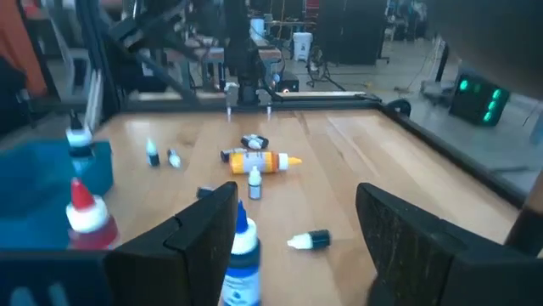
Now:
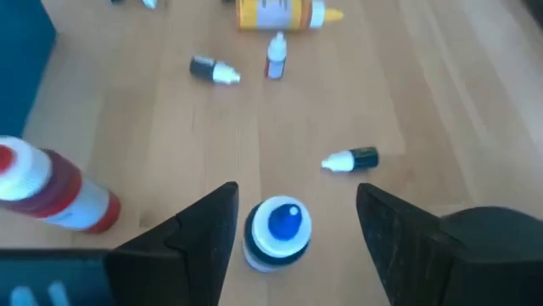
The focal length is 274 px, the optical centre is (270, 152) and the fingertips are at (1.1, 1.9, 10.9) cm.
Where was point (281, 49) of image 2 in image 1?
[256, 176]
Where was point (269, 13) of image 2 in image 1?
[251, 161]
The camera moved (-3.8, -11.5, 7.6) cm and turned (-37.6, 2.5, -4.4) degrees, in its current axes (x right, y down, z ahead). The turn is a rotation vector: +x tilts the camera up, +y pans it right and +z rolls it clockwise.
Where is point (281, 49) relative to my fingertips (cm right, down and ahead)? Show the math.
Match in image 1: (256, 176)
Lens distortion: small
Corrected for the turn = (256, 176) rotated by (37.6, -2.5, 4.4) degrees = (246, -25)
Disparity in y = -25 − 49 = -74 px
Pixels from centre = -25 − 152 = -177 px
Depth = (focal length × move down − pixels from centre × move ahead) ÷ disparity = (274 × (-11.5) − (-177) × 7.6) ÷ (-74) = (-3151 − (-1345.2)) ÷ (-74) = -1805.8 ÷ (-74) = 24.4 cm
Right of the camera = (x − centre x) × depth ÷ focal length = (281 − 270) × 24.4 ÷ 274 = 1.0 cm
Down from the camera = (y − centre y) × depth ÷ focal length = (49 − 152) × 24.4 ÷ 274 = -9.2 cm
Offset = (right, down, depth) − fingertips = (1.0, -9.2, 24.4) − (1.1, 1.9, 10.9) = (-0.1, -11.1, 13.5) cm
Between the fingers? no
